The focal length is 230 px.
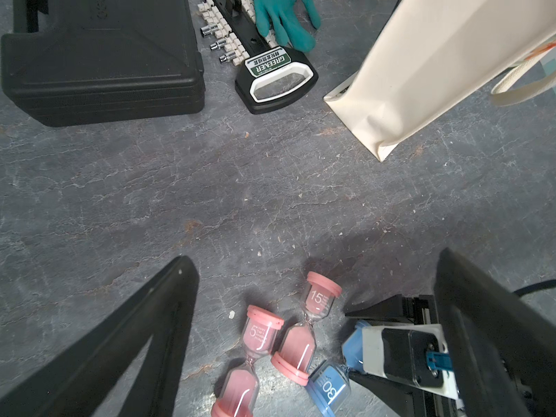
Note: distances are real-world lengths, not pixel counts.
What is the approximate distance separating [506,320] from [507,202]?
49.9 centimetres

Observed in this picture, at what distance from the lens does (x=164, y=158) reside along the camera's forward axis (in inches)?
12.52

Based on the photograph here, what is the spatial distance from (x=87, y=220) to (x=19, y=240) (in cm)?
6.0

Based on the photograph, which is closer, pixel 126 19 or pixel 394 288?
pixel 126 19

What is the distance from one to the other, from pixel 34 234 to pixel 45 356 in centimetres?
11.7

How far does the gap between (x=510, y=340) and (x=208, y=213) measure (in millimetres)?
301

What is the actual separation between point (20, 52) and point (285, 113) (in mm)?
307

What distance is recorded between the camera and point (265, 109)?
346 millimetres

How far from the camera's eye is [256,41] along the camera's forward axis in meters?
0.360

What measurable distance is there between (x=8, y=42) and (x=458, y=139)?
0.637m

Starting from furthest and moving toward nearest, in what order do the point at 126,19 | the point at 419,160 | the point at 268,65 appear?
the point at 419,160, the point at 268,65, the point at 126,19

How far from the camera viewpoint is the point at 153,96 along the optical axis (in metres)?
0.284

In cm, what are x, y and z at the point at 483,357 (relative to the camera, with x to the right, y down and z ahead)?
(6.4, 4.4, 7.4)

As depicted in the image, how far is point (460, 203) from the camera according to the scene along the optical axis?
15.68 inches

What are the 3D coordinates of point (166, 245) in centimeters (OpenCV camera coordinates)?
(-13.7, 4.2, 28.8)

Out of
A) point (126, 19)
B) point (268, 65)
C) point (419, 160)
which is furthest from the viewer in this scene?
point (419, 160)

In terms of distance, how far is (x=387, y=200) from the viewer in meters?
0.374

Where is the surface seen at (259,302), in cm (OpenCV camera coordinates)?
(-2.3, 11.0, 29.7)

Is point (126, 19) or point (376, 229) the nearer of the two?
point (126, 19)

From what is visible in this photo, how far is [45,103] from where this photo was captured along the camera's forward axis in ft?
0.817

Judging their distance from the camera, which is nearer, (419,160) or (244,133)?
(244,133)

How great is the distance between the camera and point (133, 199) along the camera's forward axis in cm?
29.6

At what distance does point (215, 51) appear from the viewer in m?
0.358
